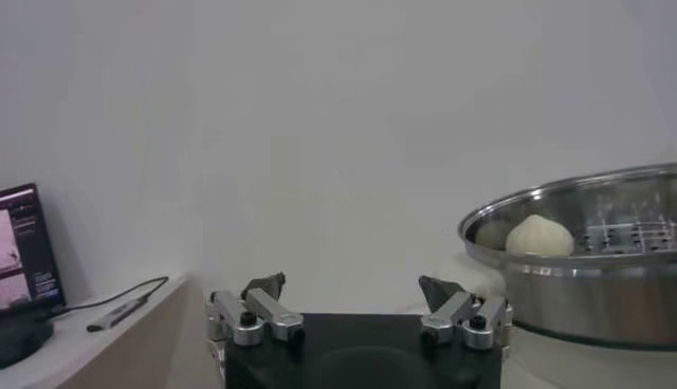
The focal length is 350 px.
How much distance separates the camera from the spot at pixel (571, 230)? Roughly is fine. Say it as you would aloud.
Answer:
Forty-seven centimetres.
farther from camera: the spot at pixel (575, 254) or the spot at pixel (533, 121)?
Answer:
The spot at pixel (533, 121).
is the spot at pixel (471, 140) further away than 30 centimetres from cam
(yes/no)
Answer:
Yes.
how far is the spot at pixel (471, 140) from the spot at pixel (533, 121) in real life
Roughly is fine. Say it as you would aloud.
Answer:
Thirteen centimetres.
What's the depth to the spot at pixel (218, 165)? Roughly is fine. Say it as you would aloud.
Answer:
Seventy centimetres.
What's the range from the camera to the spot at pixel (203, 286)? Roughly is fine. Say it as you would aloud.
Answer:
Seventy-two centimetres.
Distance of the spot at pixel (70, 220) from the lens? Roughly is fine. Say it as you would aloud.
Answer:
Seventy-one centimetres.
